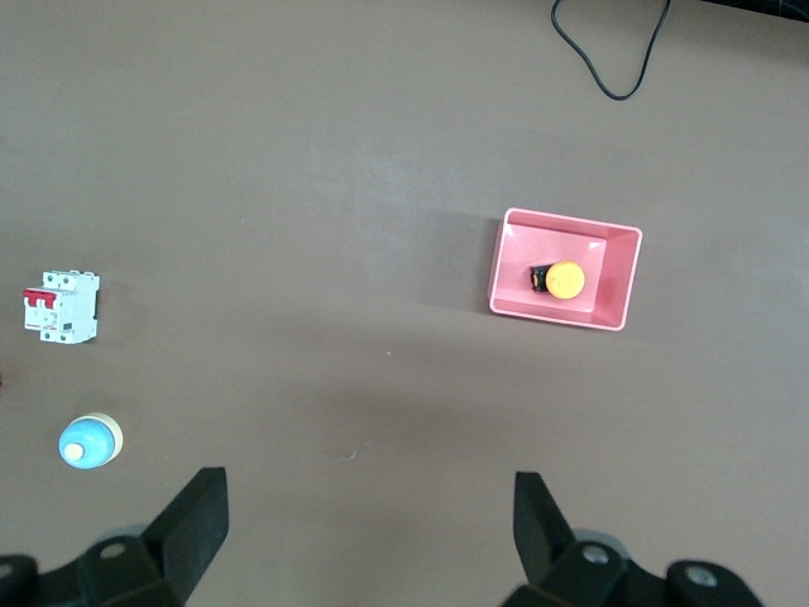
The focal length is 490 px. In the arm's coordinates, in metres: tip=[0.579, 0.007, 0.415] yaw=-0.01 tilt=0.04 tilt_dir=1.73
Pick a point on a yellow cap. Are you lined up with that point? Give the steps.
Yellow cap: pixel (565, 275)
Going straight down, the gripper lands at: (397, 328)
Gap right in the image: about 0.172 m
Gap up in the image: about 0.064 m
Image right, in the arm's axes = (cos(yaw), sin(yaw)) = (cos(-0.01), sin(-0.01)) = (1.000, -0.010)
Image up, in the arm's axes = (-sin(yaw), cos(yaw)) = (0.010, 1.000)
Move = gap right * image right + gap up * image up = 0.172 * (1.000, -0.010) + 0.064 * (0.010, 1.000) = (0.173, 0.062) m
Goal = tip + move = (0.579, 0.007) + (0.173, 0.062) = (0.752, 0.069) m
Length of the move = sqrt(0.173^2 + 0.062^2) = 0.184 m
Lined up (within 0.02 m)? 0.184 >= 0.02, so no
